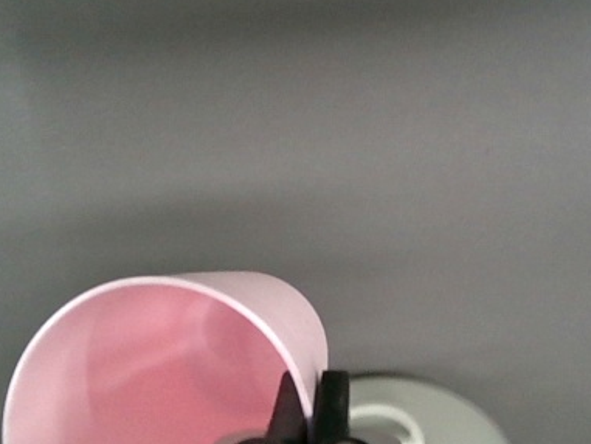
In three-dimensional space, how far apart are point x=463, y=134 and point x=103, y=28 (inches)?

11.0

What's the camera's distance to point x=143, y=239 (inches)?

18.7

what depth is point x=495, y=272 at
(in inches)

18.9

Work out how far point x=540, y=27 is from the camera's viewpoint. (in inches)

17.2

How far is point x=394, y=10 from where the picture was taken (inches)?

17.2

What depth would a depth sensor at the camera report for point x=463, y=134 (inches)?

17.9

